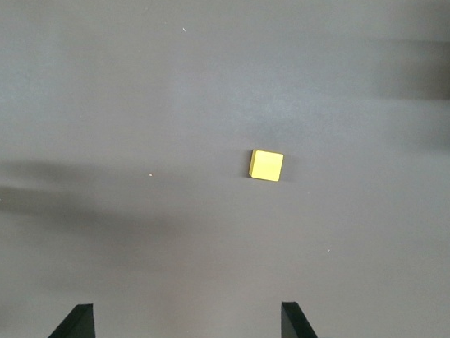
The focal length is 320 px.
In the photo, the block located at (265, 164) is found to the right of the gripper.
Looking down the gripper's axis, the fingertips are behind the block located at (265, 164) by 16.4in.
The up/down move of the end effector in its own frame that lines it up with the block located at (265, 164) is 2.4in up.
